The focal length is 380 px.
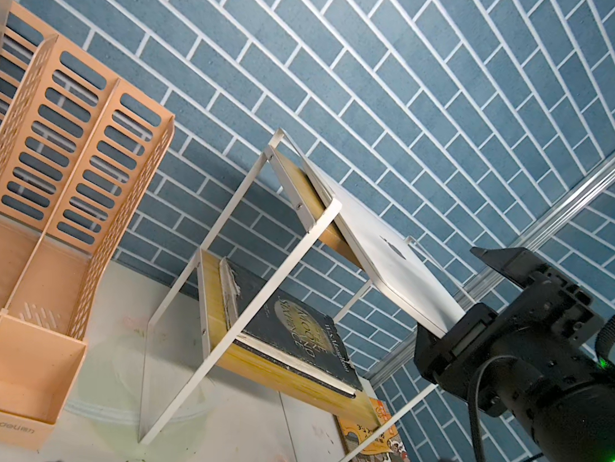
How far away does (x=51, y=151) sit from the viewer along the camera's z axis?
48.0cm

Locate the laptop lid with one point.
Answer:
(390,248)

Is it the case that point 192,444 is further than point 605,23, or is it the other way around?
point 605,23

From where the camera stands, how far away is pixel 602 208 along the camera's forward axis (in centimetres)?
88.6

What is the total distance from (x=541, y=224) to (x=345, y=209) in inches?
28.95

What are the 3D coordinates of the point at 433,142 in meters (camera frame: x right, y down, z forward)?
(0.223, -0.149, 0.745)

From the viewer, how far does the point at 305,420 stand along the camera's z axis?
26.67 inches

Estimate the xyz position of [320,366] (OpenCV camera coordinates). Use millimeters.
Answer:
(12, 158, 468)

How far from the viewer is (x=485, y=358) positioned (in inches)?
10.62

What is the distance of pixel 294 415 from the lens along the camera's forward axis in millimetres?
663

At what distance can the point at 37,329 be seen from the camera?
312 millimetres

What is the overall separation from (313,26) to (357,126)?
0.559 feet

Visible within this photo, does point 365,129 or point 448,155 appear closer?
point 365,129

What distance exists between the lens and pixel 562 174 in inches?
34.86

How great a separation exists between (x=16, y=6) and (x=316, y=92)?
1.359 ft

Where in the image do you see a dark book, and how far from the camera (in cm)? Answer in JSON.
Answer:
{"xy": [295, 337], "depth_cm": 48.1}

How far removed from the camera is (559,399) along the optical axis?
0.223 m

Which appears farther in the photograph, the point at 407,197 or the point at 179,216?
the point at 407,197

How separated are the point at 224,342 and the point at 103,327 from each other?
231mm
